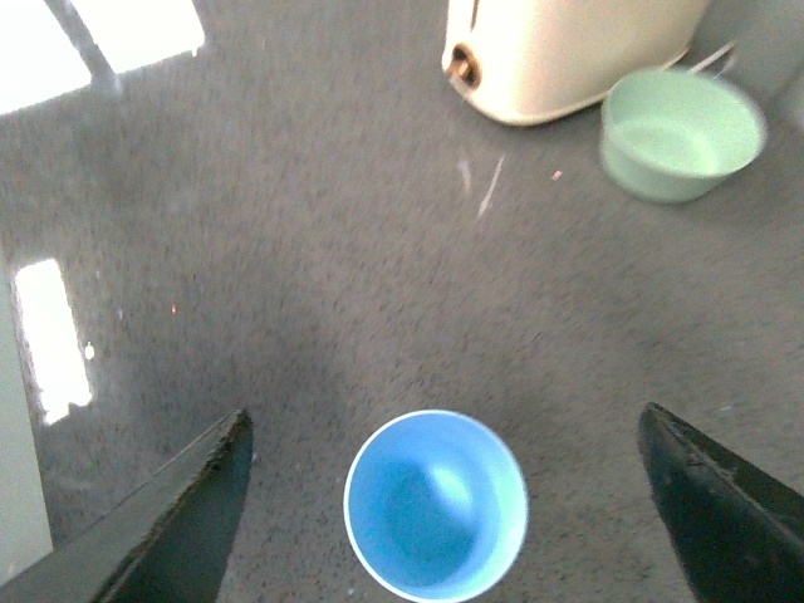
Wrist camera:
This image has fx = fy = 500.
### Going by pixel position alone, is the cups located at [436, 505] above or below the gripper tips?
below

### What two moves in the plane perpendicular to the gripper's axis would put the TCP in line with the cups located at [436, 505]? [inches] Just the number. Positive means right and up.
0.5, -6.9

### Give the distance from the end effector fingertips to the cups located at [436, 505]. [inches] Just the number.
8.3

